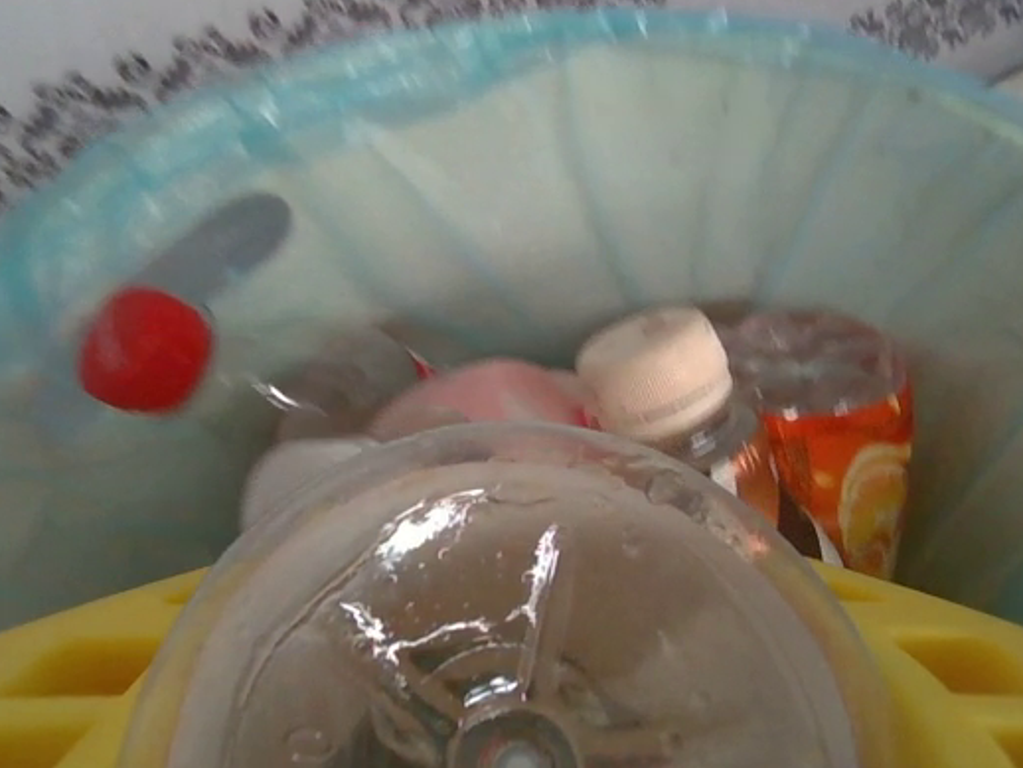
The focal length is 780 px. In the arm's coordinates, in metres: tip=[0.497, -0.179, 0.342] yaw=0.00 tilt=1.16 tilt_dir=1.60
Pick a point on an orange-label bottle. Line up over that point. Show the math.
Orange-label bottle: at (842, 445)
Spot straight below the gripper: (520, 595)
Error right in the image ~ 0.079 m
Error up in the image ~ 0.070 m
Image right, in the arm's axes = (cos(yaw), sin(yaw)) = (cos(0.00), sin(0.00)) = (1.000, 0.000)
Image up, in the arm's axes = (-sin(yaw), cos(yaw)) = (0.000, 1.000)
Move = error right * image right + error up * image up = 0.079 * (1.000, 0.000) + 0.070 * (0.000, 1.000) = (0.079, 0.070) m
Target = tip + move = (0.497, -0.179) + (0.079, 0.070) = (0.576, -0.109) m
Length of the move = sqrt(0.079**2 + 0.070**2) = 0.106 m
Lined up already (within 0.02 m)? 0.106 >= 0.02, so no
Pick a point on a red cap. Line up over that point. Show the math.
Red cap: at (147, 350)
Spot straight below the gripper: (520, 595)
Error right in the image ~ -0.092 m
Error up in the image ~ 0.077 m
Image right, in the arm's axes = (cos(yaw), sin(yaw)) = (cos(0.00), sin(0.00)) = (1.000, 0.000)
Image up, in the arm's axes = (-sin(yaw), cos(yaw)) = (0.000, 1.000)
Move = error right * image right + error up * image up = -0.092 * (1.000, 0.000) + 0.077 * (0.000, 1.000) = (-0.092, 0.077) m
Target = tip + move = (0.497, -0.179) + (-0.092, 0.077) = (0.405, -0.102) m
Length of the move = sqrt((-0.092)**2 + 0.077**2) = 0.120 m
Lined up already (within 0.02 m)? 0.120 >= 0.02, so no
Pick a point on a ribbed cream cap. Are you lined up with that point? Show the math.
Ribbed cream cap: at (656, 376)
Spot straight below the gripper: (520, 595)
Error right in the image ~ 0.026 m
Error up in the image ~ 0.062 m
Image right, in the arm's axes = (cos(yaw), sin(yaw)) = (cos(0.00), sin(0.00)) = (1.000, 0.000)
Image up, in the arm's axes = (-sin(yaw), cos(yaw)) = (0.000, 1.000)
Move = error right * image right + error up * image up = 0.026 * (1.000, 0.000) + 0.062 * (0.000, 1.000) = (0.026, 0.062) m
Target = tip + move = (0.497, -0.179) + (0.026, 0.062) = (0.523, -0.117) m
Length of the move = sqrt(0.026**2 + 0.062**2) = 0.067 m
Lined up (within 0.02 m)? 0.067 >= 0.02, so no
